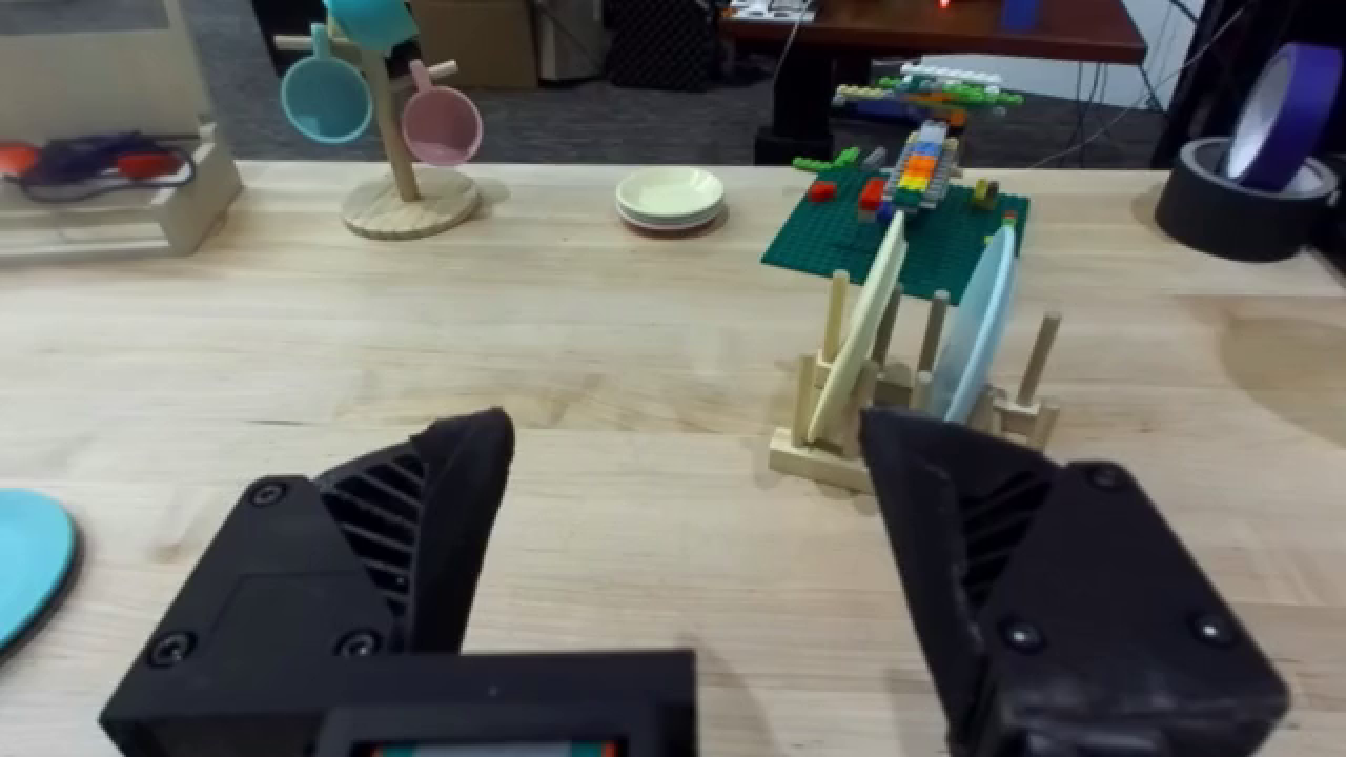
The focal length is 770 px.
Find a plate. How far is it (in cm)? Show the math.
Pixel: (669, 192)
Endpoints: (617, 193), (722, 193)
Size in pixels = 722 − 617 = 105 px
Real size ≈ 7.8 cm
Distance = focal length × real size / size in pixels = 770 × 7.8 / 105 = 57.2 cm
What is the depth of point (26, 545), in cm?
34.5
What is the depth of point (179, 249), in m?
0.539
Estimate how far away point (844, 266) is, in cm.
52.2
